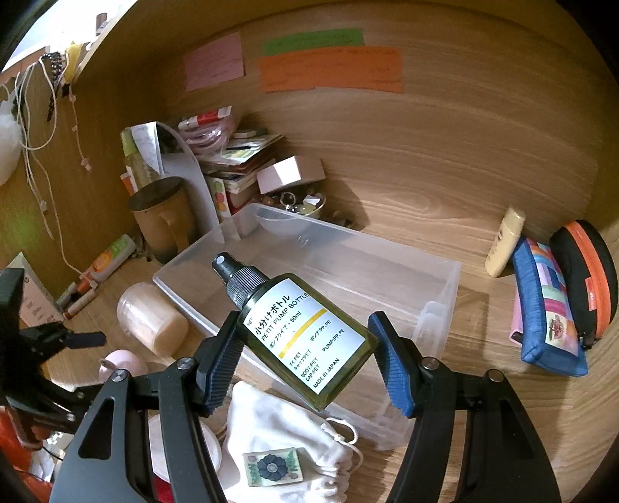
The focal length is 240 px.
The distance from the camera to the point at (382, 263) is 24.0cm.
The estimated depth of the point at (357, 141) from the camera is 29.8cm.
The range from the camera to the point at (405, 107) is 23.7cm.
The distance separating the point at (331, 65) and the point at (405, 107) is roughly 11.1cm.
Measured from the camera, the point at (331, 65) sits behind the point at (464, 110) by 4.0cm.
The point at (317, 281) appears at a camera distance of 28.9cm.
The point at (324, 80) has a depth from the camera of 25.8cm.
